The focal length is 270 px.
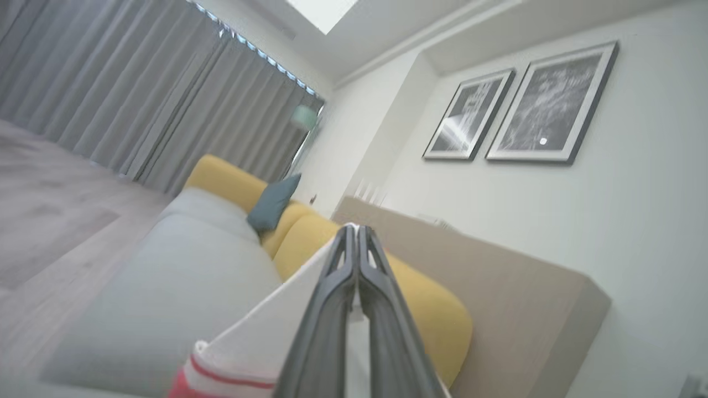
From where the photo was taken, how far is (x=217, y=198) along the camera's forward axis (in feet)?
7.583

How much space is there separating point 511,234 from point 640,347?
1.803 ft

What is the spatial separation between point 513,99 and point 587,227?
859 millimetres

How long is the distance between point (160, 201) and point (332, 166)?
1790 mm

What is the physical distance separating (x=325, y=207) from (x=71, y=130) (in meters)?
2.836

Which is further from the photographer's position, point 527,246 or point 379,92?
point 379,92

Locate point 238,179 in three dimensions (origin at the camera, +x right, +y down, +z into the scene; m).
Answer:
(-1.118, -0.305, 2.600)

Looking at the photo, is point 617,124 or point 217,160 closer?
point 617,124

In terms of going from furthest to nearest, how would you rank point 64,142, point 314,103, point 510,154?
point 314,103
point 64,142
point 510,154

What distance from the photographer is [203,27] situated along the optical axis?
301.3 centimetres

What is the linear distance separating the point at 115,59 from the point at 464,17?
11.149 feet

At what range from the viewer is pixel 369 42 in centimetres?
271.5

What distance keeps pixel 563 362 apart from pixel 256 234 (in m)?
1.682

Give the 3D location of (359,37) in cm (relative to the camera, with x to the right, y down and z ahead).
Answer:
(5.3, -176.8, 270.5)

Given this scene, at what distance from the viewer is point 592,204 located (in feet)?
3.185

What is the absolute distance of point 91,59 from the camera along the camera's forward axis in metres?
2.608

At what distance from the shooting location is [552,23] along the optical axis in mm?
1407

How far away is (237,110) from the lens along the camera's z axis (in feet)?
10.907

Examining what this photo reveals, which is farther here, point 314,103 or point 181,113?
point 314,103

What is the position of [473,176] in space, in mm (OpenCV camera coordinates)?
(654, -195, 1480)

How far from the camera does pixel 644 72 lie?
101.5 cm

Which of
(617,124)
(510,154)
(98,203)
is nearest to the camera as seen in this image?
(617,124)

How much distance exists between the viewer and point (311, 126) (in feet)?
10.726
